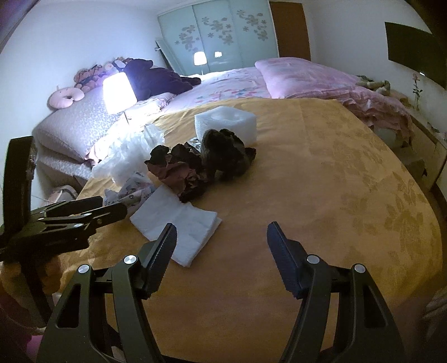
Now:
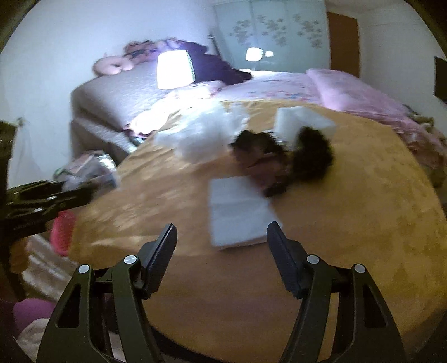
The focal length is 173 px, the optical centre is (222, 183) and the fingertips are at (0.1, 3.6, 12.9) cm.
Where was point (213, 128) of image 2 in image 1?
[134, 151]
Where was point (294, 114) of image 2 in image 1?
[209, 117]
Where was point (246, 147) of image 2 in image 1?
[160, 161]
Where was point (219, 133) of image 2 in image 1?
[139, 154]
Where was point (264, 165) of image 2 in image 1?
[174, 174]
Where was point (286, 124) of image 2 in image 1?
[201, 129]
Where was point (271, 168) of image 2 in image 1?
[180, 176]
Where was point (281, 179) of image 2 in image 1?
[195, 183]
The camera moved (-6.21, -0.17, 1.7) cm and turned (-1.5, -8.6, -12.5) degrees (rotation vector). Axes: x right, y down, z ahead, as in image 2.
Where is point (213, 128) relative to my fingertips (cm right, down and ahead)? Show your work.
In image 1: (134, 151)
Lens distortion: too large to triangulate
Depth ~ 19.8 cm
Right of the camera ~ -1.0 cm
Down from the camera ~ -6.6 cm
From the fingertips = (right, down, depth) - fingertips = (-1.0, -6.6, 19.8) - (0.1, 3.6, 12.9) = (-1.1, -10.2, 6.9) cm
Between the fingers? no
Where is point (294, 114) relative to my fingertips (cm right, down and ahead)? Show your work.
In image 1: (209, 117)
Lens distortion: too large to triangulate
Depth ~ 21.6 cm
Right of the camera ~ 10.3 cm
Down from the camera ~ -9.9 cm
From the fingertips = (right, down, depth) - fingertips = (10.3, -9.9, 21.6) - (0.1, 3.6, 12.9) = (10.2, -13.5, 8.7) cm
Between the fingers? no
